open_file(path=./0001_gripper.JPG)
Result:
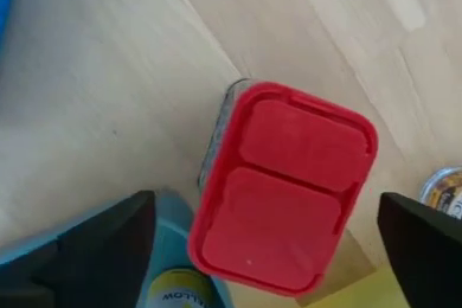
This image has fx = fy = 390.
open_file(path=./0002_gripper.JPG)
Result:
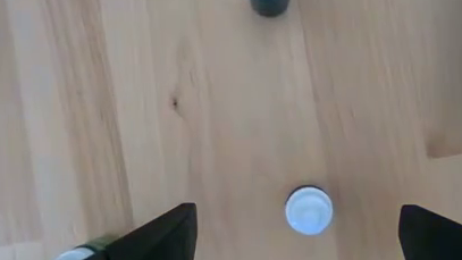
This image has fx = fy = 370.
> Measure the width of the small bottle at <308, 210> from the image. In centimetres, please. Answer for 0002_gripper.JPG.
~1.7 centimetres
